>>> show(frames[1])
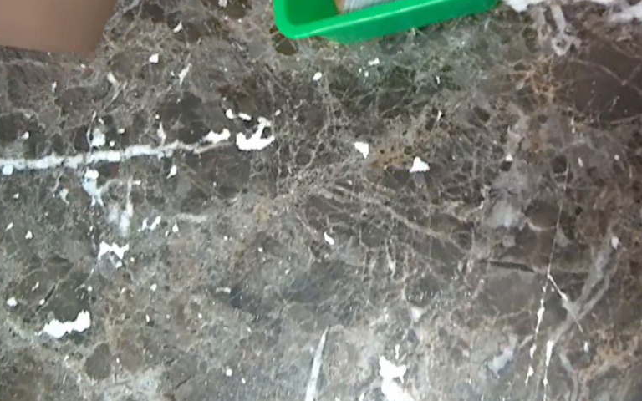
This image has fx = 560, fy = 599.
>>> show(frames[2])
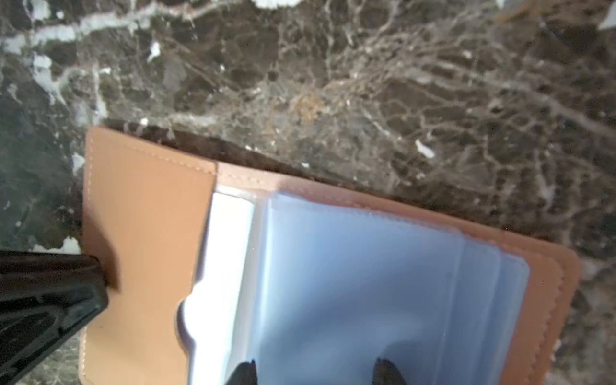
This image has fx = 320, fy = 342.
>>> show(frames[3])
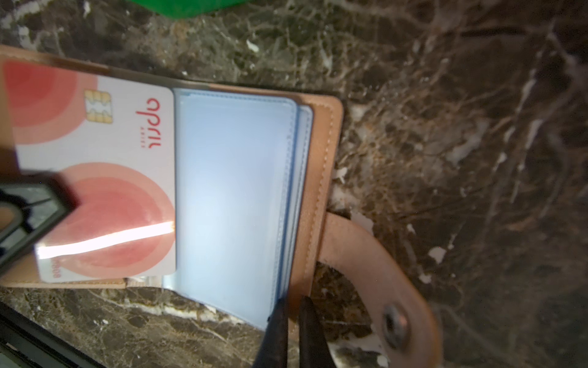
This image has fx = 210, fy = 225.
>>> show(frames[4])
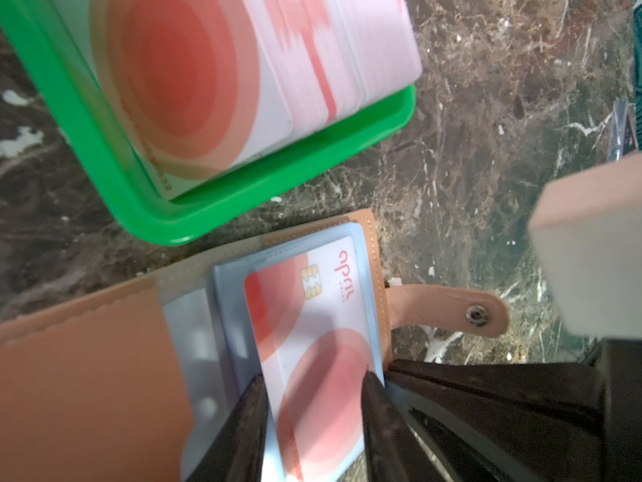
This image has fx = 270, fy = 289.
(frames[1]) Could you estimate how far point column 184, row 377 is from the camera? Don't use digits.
twenty-nine centimetres
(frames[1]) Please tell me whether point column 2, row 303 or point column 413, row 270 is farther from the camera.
point column 2, row 303
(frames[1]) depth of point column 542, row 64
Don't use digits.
twenty-one centimetres
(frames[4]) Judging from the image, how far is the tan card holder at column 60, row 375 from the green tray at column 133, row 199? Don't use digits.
six centimetres
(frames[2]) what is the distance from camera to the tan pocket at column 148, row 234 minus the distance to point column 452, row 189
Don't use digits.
three centimetres
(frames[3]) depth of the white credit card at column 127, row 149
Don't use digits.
nine centimetres
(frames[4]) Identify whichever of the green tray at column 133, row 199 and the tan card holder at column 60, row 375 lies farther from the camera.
the tan card holder
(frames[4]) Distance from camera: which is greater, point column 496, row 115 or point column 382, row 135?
point column 496, row 115
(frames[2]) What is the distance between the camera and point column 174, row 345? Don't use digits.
twelve centimetres
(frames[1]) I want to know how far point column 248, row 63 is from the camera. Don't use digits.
twenty-nine centimetres
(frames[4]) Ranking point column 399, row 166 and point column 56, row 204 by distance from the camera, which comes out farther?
point column 399, row 166
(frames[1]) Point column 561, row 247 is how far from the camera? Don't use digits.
twenty-one centimetres
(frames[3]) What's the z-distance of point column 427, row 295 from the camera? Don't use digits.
eight centimetres
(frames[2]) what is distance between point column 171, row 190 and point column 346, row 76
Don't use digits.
seven centimetres
